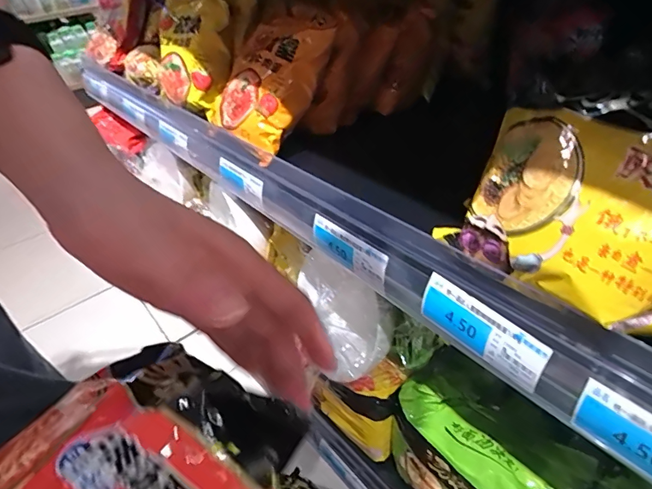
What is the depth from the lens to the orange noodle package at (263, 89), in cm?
47.1
